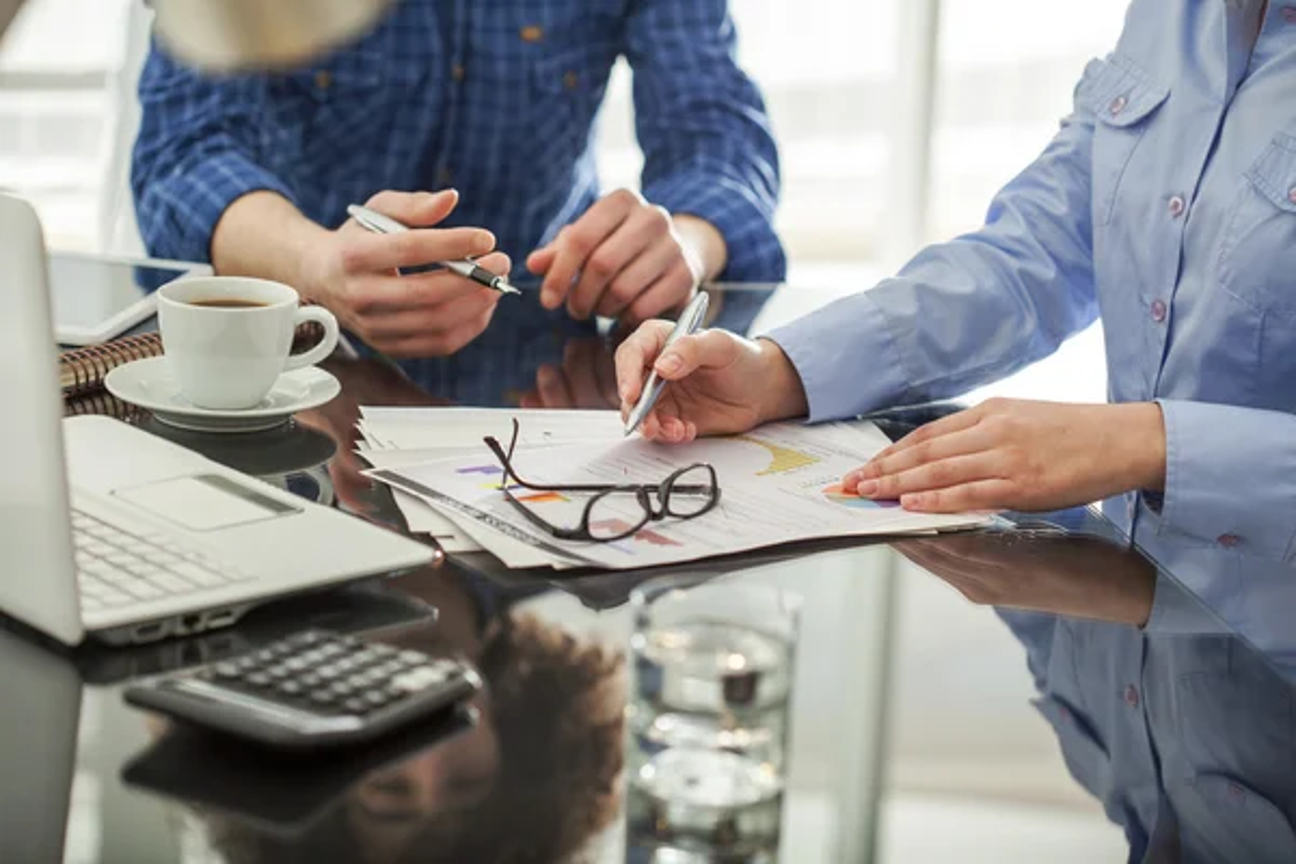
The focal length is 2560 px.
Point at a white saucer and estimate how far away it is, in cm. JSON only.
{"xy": [206, 420], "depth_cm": 153.2}
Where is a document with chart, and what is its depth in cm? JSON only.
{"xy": [741, 513], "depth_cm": 140.2}
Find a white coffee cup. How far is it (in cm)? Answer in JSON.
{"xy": [234, 338], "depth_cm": 152.2}
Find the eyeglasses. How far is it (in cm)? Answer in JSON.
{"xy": [610, 500], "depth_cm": 140.8}
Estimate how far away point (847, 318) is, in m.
1.679
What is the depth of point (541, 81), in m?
2.272
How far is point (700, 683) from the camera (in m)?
1.089
